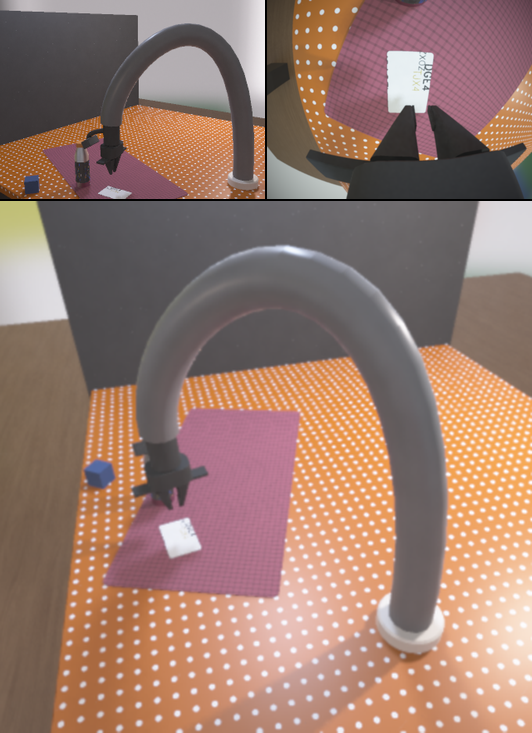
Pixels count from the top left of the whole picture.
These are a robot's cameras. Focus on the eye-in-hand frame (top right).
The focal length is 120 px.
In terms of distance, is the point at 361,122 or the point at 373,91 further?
the point at 361,122

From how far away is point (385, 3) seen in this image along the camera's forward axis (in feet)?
0.328

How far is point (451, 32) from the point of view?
117mm

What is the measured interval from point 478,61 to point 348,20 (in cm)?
17.2

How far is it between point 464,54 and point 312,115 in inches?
10.26

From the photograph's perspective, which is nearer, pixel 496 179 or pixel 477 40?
pixel 496 179

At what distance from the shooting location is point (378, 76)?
0.477 ft

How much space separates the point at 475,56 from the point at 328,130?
0.272m

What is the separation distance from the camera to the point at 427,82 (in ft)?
0.489

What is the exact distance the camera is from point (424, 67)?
13.9 cm

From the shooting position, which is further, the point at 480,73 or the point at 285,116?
the point at 285,116

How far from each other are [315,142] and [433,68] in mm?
2371

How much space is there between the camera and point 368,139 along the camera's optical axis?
0.686 ft

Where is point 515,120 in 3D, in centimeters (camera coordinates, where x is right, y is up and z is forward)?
(29.3, -5.3, 20.1)

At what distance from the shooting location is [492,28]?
0.107 m

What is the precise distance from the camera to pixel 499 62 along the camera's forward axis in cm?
13.1

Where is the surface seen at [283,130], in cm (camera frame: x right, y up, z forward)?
(-241.7, -63.6, 162.4)
